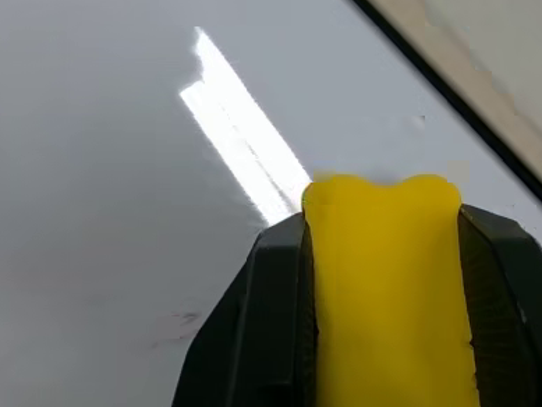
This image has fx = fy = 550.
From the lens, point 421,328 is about 8.5 cm away.
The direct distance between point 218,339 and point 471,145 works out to 7.5 cm.
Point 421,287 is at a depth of 8.8 cm.
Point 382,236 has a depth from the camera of 9.3 cm.
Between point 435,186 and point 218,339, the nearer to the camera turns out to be point 218,339.
